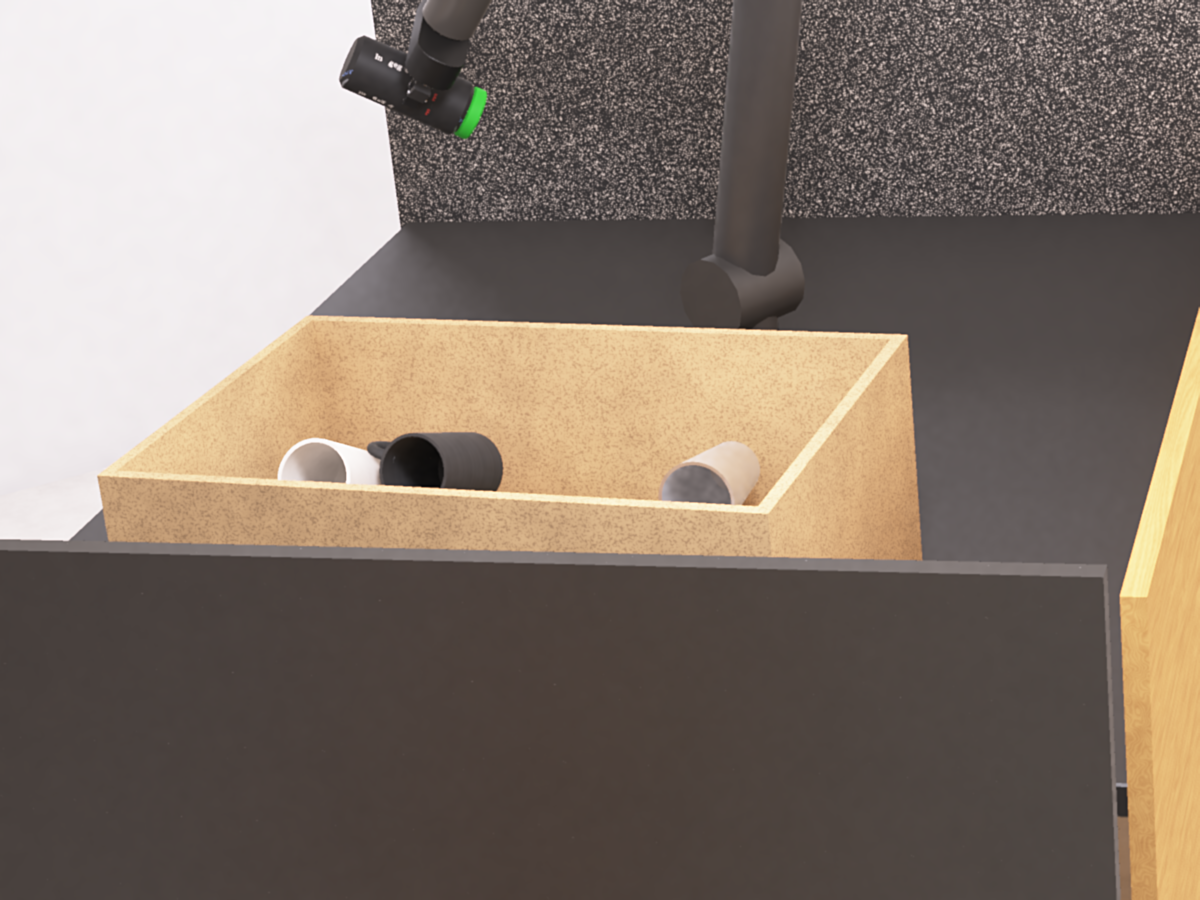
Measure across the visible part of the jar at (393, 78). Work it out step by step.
Physical span ≈ 15.6 cm
Edges: (346, 58), (479, 117)
Apparent span = √((479 − 346)² + (117 − 58)²) = 145 px
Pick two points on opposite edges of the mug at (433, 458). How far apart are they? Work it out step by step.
Physical span ≈ 12.5 cm
Edges: (371, 455), (502, 463)
Apparent span = √((502 − 371)² + (463 − 455)²) = 131 px
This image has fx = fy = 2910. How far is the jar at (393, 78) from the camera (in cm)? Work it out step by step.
Depth = focal length × physical span / apparent span = 2910 × 15.6 / 145 = 313.1 cm
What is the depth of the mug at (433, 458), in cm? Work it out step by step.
Depth = focal length × physical span / apparent span = 2910 × 12.5 / 131 = 277.7 cm
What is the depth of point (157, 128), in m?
5.022
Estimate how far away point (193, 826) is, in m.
2.211
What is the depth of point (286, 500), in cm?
240.9
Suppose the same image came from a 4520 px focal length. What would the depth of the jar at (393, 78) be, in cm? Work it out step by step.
Depth = focal length × physical span / apparent span = 4520 × 15.6 / 145 = 486.3 cm
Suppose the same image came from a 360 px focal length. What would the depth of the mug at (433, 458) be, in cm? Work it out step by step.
Depth = focal length × physical span / apparent span = 360 × 12.5 / 131 = 34.4 cm
